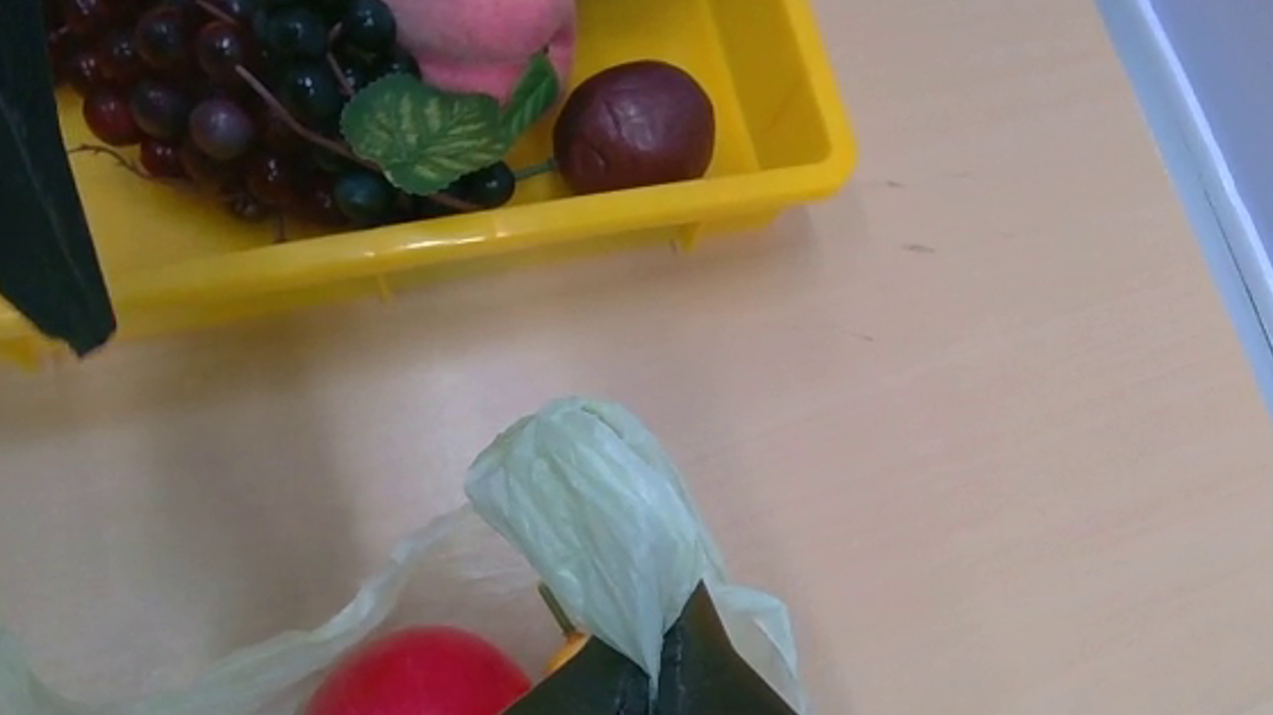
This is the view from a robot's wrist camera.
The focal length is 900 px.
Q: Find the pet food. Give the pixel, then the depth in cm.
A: Not in the image.
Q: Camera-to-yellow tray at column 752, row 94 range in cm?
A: About 39.2 centimetres.
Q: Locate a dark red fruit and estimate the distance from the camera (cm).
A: column 631, row 124, 33.8 centimetres
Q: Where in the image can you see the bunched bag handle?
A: column 593, row 504
